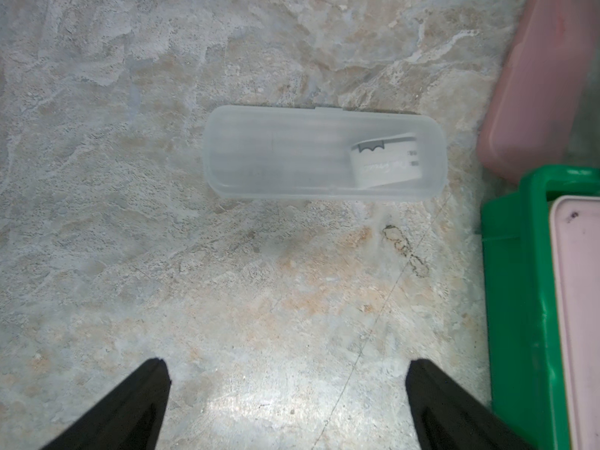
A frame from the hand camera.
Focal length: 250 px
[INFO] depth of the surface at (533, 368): 7.8 inches
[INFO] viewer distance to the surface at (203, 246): 8.4 inches
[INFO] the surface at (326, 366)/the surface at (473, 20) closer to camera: the surface at (326, 366)
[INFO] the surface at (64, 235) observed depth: 7.8 inches
